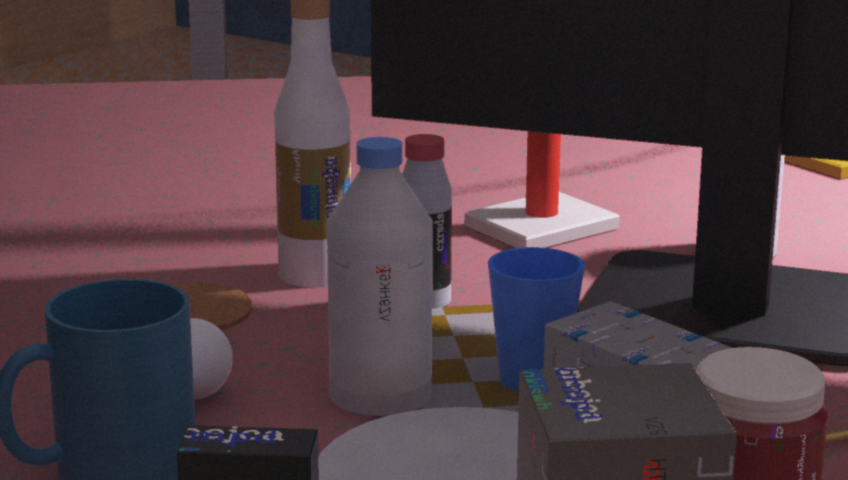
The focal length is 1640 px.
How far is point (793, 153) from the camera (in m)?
1.211
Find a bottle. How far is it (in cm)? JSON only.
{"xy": [380, 288], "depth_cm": 105.9}
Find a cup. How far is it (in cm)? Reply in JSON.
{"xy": [530, 303], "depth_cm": 109.3}
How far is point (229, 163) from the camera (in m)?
1.634
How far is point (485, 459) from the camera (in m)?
1.022
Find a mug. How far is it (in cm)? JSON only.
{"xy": [111, 381], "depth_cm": 94.7}
